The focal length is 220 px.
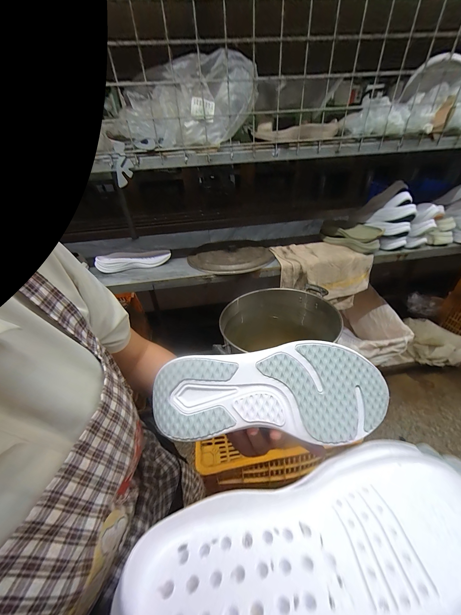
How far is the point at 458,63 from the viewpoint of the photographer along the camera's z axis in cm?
61.2

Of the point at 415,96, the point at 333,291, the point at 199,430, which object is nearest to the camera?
the point at 199,430

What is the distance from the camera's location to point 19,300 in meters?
0.169

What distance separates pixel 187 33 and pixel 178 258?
0.656 metres

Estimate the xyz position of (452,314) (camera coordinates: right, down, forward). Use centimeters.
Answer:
(162.5, 5.4, 156.9)

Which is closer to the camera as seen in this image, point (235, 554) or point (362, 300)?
point (235, 554)

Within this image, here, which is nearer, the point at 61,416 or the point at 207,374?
the point at 61,416

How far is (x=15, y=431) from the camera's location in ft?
0.500

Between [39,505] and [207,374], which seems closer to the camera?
[39,505]

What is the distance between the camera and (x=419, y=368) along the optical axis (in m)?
1.541

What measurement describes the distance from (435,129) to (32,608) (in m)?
1.168

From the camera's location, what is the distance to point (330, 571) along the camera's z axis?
152 millimetres

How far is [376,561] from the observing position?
15.5 centimetres

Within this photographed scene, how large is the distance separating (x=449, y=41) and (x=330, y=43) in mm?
346

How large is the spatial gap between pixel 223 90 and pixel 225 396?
77.0 centimetres

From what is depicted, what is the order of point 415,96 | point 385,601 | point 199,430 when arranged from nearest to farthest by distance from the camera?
point 385,601, point 199,430, point 415,96

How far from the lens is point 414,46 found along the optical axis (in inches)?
24.29

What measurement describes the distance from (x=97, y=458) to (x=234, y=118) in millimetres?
801

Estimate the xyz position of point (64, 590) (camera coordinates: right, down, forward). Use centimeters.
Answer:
(-10.9, 18.7, 14.3)

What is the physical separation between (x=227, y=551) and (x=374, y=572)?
0.345 feet

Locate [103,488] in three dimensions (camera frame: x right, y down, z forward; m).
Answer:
(-0.106, 0.151, 0.182)

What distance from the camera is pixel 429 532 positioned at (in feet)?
0.536

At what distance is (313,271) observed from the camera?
89.5 centimetres
